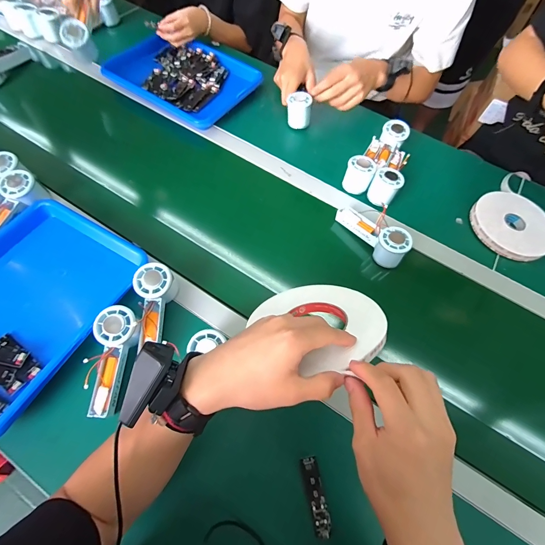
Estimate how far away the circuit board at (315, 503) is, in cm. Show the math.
Endpoints: (306, 457), (326, 539)
Actual size ≈ 11.4 cm
Apparent size = √((326 − 306)² + (539 − 457)²) = 84 px
Focal length ≈ 300 px
Distance from the camera = focal length × actual size / apparent size = 300 × 11.4 / 84 = 40.7 cm
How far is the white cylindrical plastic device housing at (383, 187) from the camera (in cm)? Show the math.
Endpoints: (394, 169), (376, 206)
Actual size ≈ 8.5 cm
Apparent size = √((394 − 376)² + (206 − 169)²) = 41 px
Distance from the camera = focal length × actual size / apparent size = 300 × 8.5 / 41 = 62.2 cm
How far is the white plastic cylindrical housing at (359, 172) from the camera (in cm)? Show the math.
Endpoints: (364, 155), (353, 195)
Actual size ≈ 8.6 cm
Apparent size = √((364 − 353)² + (195 − 155)²) = 41 px
Distance from the camera = focal length × actual size / apparent size = 300 × 8.6 / 41 = 62.9 cm
